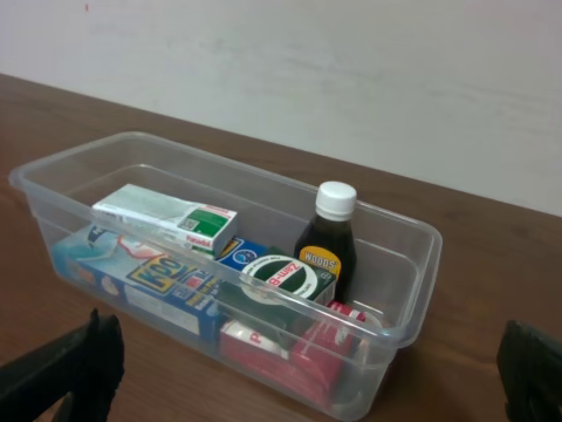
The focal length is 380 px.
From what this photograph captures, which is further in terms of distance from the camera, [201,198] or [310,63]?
[310,63]

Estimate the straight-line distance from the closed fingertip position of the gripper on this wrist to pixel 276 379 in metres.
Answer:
0.191

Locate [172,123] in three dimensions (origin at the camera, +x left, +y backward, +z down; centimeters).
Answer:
(19.7, -71.5, -16.1)

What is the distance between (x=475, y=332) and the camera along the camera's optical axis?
0.329m

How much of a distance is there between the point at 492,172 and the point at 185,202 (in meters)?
0.443

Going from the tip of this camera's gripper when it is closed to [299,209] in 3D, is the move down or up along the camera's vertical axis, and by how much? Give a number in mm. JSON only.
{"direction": "up", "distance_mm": 36}

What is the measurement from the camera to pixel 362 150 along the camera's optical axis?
0.610 metres

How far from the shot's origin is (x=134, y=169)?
0.398 metres

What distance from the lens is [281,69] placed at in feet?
1.984

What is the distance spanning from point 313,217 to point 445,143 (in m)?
0.347

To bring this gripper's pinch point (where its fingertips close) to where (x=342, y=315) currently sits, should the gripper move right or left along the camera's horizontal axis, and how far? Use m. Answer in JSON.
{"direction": "right", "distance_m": 0.026}

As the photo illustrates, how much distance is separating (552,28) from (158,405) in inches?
22.57

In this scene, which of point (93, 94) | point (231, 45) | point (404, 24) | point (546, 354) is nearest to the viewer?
point (546, 354)

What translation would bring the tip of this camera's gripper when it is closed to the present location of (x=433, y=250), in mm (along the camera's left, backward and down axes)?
(-102, -168, -7)

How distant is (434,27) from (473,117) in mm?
135

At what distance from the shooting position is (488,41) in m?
0.470

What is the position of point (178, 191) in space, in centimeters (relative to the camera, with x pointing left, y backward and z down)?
(10.4, -39.8, -2.0)

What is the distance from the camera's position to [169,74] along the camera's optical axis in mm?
697

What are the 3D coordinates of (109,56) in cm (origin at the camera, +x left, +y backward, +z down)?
(31.9, -73.1, -28.8)

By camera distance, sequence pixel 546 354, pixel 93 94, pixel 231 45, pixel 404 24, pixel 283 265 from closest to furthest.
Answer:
pixel 546 354 < pixel 283 265 < pixel 404 24 < pixel 231 45 < pixel 93 94

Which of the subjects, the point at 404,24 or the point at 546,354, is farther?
the point at 404,24

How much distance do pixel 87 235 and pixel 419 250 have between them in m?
0.264

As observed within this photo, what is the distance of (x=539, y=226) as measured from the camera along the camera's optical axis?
1.640ft

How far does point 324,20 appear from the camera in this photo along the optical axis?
54.3 centimetres

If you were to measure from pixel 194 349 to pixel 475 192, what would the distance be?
0.474 meters

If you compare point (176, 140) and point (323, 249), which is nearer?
point (323, 249)

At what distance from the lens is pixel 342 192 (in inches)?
11.15
